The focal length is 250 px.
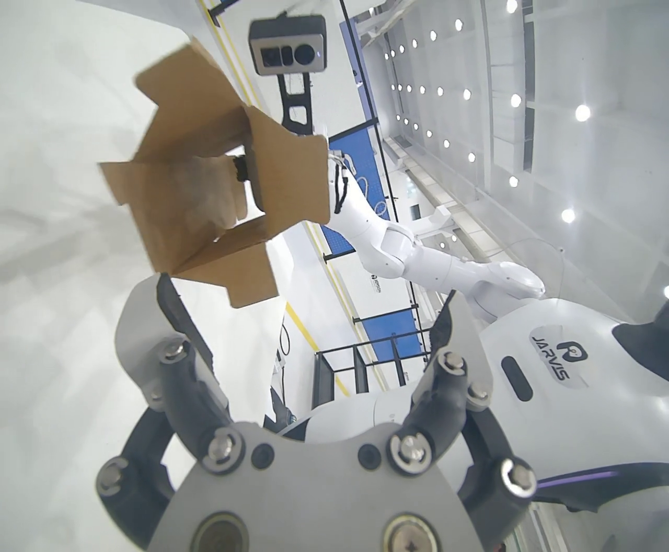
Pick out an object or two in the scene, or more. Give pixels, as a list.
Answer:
- carton (208,188)

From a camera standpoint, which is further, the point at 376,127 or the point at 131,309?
the point at 376,127

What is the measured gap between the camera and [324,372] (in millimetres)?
2331

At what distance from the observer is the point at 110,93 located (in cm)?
27.5

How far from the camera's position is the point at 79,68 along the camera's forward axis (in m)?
0.238

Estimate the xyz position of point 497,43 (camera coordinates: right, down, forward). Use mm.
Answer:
(2667, -3551, 3399)

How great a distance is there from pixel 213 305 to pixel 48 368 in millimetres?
212

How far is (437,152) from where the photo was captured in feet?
19.862

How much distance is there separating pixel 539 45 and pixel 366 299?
4043mm

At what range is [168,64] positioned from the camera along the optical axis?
9.5 centimetres

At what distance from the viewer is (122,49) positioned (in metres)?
0.302

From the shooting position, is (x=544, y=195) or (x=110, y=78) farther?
(x=544, y=195)

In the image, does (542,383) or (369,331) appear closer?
(542,383)

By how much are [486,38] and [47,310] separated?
578.9 centimetres

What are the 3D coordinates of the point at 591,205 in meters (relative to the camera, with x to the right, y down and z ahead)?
(3.575, -0.982, 3.022)

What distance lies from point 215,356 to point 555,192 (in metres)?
5.043

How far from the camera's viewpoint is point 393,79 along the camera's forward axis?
18.801 feet

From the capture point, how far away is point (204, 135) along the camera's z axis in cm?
13.6
